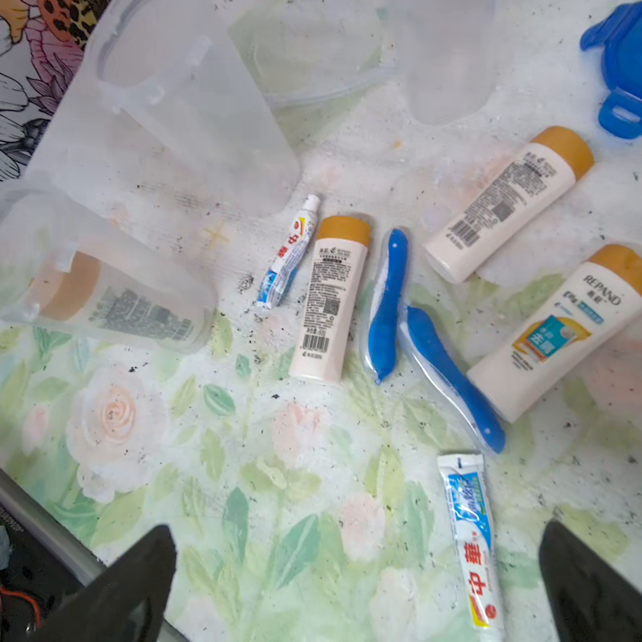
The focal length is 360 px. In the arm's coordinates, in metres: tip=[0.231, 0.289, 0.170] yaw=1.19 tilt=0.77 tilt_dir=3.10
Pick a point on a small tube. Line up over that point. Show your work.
Small tube: at (344, 233)
Going straight down, the gripper lands at: (428, 474)
Gap right in the image ≈ -0.054 m
Gap up in the image ≈ 0.158 m
Image right, in the arm's axes = (cos(yaw), sin(yaw)) = (cos(1.19), sin(1.19)) = (0.372, 0.928)
Image up, in the arm's axes = (-sin(yaw), cos(yaw)) = (-0.928, 0.372)
Move = gap right × image right + gap up × image up = -0.054 × (0.372, 0.928) + 0.158 × (-0.928, 0.372) = (-0.167, 0.009) m
New position = tip + move = (0.231, 0.289) + (-0.167, 0.009) = (0.064, 0.298) m
Distance to move = √((-0.167)² + 0.009²) = 0.167 m
Already lined up (within 0.02 m)? 0.167 ≥ 0.02, so no
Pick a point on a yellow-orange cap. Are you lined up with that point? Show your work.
Yellow-orange cap: at (560, 139)
Going straight down, the gripper lands at: (428, 474)
Gap right in the image ≈ 0.097 m
Gap up in the image ≈ 0.202 m
Image right, in the arm's axes = (cos(yaw), sin(yaw)) = (cos(1.19), sin(1.19)) = (0.372, 0.928)
Image up, in the arm's axes = (-sin(yaw), cos(yaw)) = (-0.928, 0.372)
Move = gap right × image right + gap up × image up = 0.097 × (0.372, 0.928) + 0.202 × (-0.928, 0.372) = (-0.151, 0.165) m
New position = tip + move = (0.231, 0.289) + (-0.151, 0.165) = (0.080, 0.454) m
Distance to move = √((-0.151)² + 0.165²) = 0.224 m
Lined up (within 0.02 m)? 0.224 ≥ 0.02, so no
